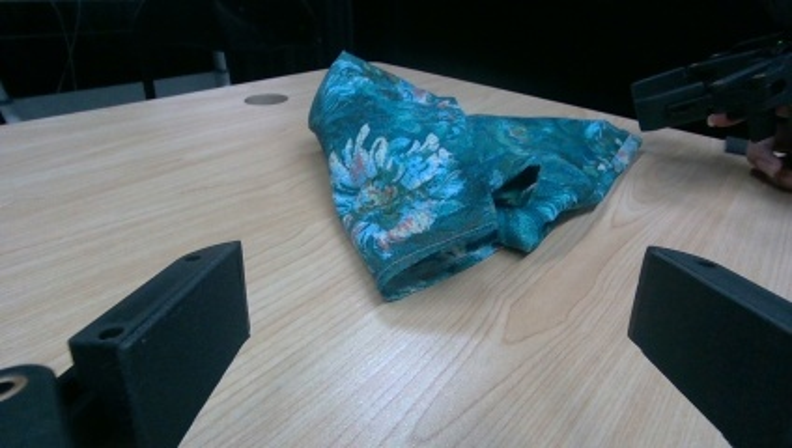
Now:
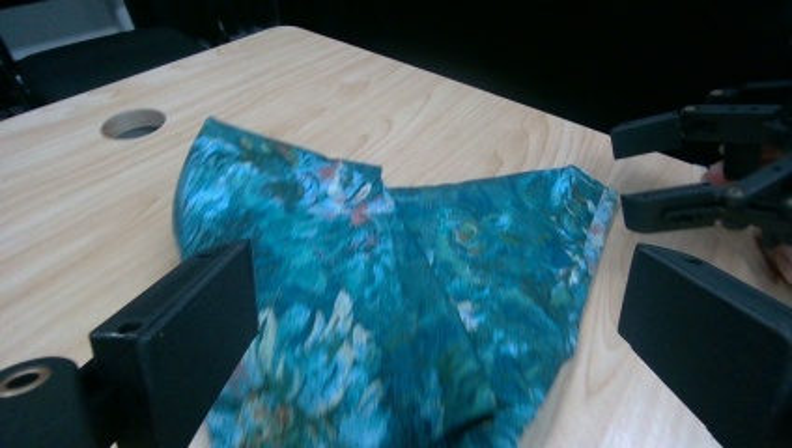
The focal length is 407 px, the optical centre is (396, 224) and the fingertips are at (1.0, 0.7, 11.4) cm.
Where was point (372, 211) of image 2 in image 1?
[451, 106]
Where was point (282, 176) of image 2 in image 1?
[389, 88]
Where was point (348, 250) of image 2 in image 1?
[435, 118]
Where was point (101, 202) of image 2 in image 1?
[248, 129]
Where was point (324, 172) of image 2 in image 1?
[416, 92]
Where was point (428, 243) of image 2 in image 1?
[489, 134]
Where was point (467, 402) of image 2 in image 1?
[520, 164]
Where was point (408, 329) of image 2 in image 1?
[476, 156]
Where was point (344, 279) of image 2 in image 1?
[433, 128]
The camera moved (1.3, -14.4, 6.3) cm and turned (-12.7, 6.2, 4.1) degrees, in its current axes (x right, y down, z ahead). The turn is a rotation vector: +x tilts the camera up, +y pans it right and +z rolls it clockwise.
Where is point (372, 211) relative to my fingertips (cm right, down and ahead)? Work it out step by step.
In image 1: (451, 106)
Lens distortion: small
Without the rotation = (451, 106) rotated by (12.7, -6.2, -4.1) degrees = (397, -1)
Shift in y = -1 - 211 = -212 px
Pixels from centre = -1 - 224 = -225 px
Depth = (focal length * move down - pixels from centre * move ahead) / shift = (407 * (-14.4) - (-225) * 6.3) / (-212) = (-5860.8 - (-1417.5)) / (-212) = -4443.3 / (-212) = 21.0 cm
Right of the camera = (x - centre x) * depth / focal length = (372 - 396) * 21.0 / 407 = -1.2 cm
Down from the camera = (y - centre y) * depth / focal length = (211 - 224) * 21.0 / 407 = -0.7 cm
Offset = (right, down, depth) - fingertips = (-1.2, -0.7, 21.0) - (1.0, 0.7, 11.4) = (-2.2, -1.4, 9.6) cm
Is that point where the fingertips would close? no
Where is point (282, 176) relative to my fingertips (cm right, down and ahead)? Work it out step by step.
In image 1: (389, 88)
Lens distortion: small
Without the rotation = (389, 88) rotated by (12.7, -6.2, -4.1) degrees = (327, -22)
Shift in y = -22 - 176 = -198 px
Pixels from centre = -22 - 224 = -246 px
Depth = (focal length * move down - pixels from centre * move ahead) / shift = (407 * (-14.4) - (-246) * 6.3) / (-198) = (-5860.8 - (-1549.8)) / (-198) = -4311 / (-198) = 21.8 cm
Right of the camera = (x - centre x) * depth / focal length = (282 - 396) * 21.8 / 407 = -6.1 cm
Down from the camera = (y - centre y) * depth / focal length = (176 - 224) * 21.8 / 407 = -2.6 cm
Offset = (right, down, depth) - fingertips = (-6.1, -2.6, 21.8) - (1.0, 0.7, 11.4) = (-7.1, -3.3, 10.4) cm
Is that point where the fingertips would close? no
